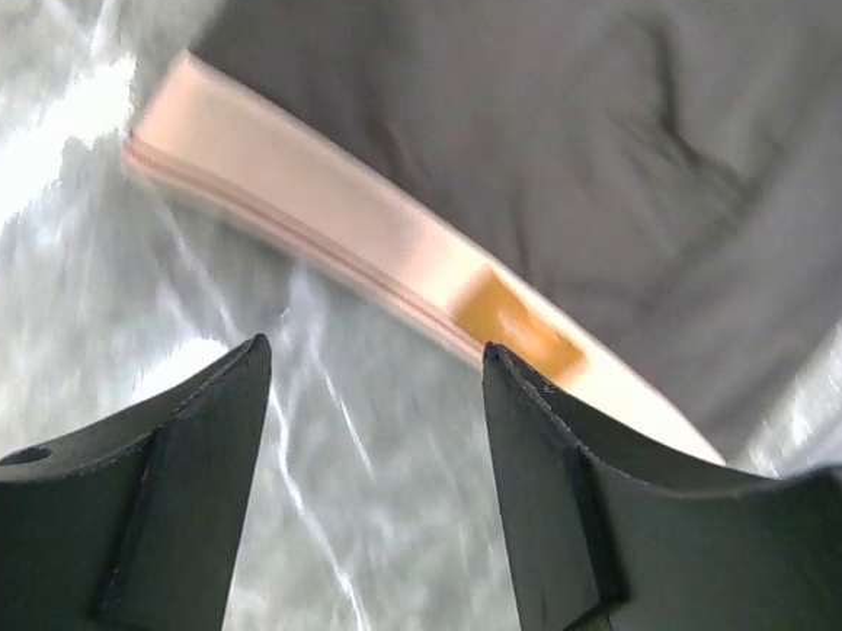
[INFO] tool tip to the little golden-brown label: 7.4 centimetres
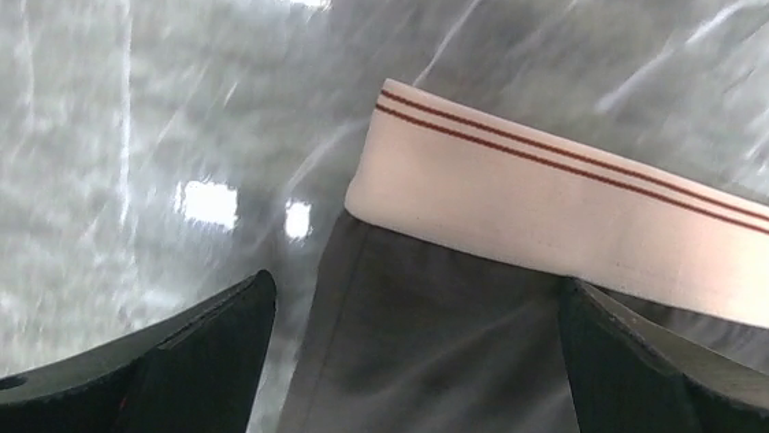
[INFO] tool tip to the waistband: 3.3 centimetres
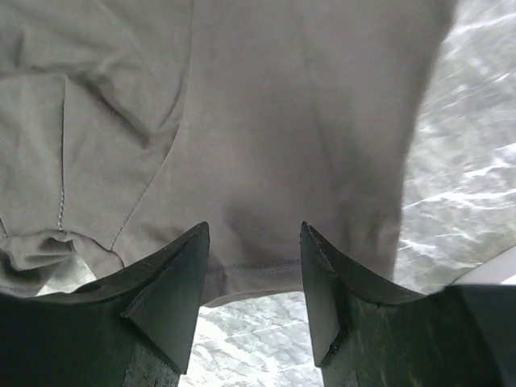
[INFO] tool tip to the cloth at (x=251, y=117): 5.5 centimetres
